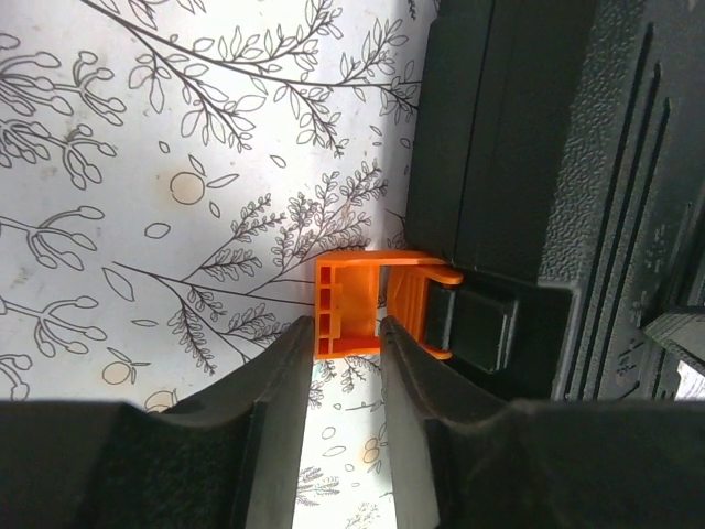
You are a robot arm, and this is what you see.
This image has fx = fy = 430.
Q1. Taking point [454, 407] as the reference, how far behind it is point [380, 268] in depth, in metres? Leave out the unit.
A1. 0.083

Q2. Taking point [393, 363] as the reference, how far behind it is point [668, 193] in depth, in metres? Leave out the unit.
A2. 0.036

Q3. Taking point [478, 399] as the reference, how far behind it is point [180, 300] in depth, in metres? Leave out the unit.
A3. 0.043

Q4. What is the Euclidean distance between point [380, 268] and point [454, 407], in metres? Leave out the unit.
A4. 0.087

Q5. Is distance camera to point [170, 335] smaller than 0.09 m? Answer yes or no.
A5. No.

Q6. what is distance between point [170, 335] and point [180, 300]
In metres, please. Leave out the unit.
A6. 0.011

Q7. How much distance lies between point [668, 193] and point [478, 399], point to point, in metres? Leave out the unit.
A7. 0.114

